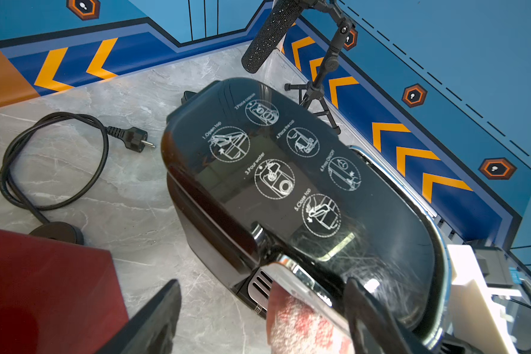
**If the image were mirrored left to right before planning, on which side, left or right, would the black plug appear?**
right

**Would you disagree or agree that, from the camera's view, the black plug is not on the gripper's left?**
disagree

